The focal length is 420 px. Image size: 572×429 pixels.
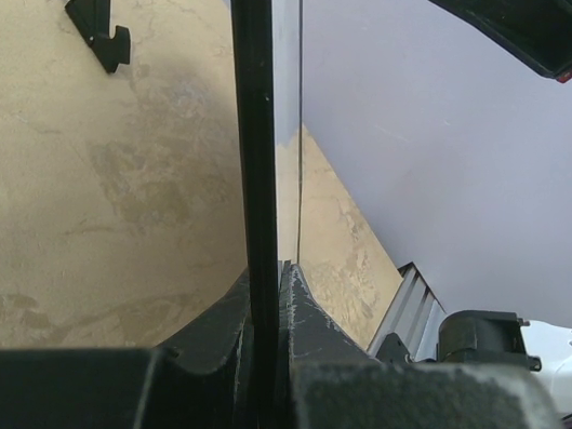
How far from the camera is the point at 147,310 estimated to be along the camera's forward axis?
11.34 inches

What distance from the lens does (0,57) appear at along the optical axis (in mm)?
300

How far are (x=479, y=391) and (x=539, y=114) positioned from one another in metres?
0.621

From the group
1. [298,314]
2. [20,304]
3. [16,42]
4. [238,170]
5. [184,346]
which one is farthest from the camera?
[238,170]

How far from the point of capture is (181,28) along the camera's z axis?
0.512 metres

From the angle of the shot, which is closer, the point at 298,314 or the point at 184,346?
the point at 184,346

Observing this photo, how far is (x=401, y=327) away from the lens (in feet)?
1.769

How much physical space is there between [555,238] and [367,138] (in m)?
0.301

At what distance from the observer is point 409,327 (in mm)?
555

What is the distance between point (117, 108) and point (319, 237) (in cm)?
26.4

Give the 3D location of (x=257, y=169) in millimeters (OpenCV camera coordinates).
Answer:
(-5, -8, 73)

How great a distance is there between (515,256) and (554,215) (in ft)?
0.258

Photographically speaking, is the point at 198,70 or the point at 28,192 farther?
the point at 198,70

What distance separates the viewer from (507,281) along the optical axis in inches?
24.28

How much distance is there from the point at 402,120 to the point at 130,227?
448 mm

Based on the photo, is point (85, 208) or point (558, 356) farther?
point (558, 356)

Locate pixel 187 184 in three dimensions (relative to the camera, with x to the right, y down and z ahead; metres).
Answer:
(-0.089, -0.027, 0.382)

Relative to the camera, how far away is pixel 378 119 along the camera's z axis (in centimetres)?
63.5

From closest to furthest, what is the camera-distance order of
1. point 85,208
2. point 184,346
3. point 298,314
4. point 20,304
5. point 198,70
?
point 184,346, point 298,314, point 20,304, point 85,208, point 198,70

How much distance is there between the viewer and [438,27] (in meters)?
0.566

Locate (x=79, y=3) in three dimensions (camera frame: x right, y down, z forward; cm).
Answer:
(-18.0, -18.4, 36.6)

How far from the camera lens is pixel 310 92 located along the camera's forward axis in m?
0.667

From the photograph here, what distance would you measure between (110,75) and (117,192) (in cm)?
12.8
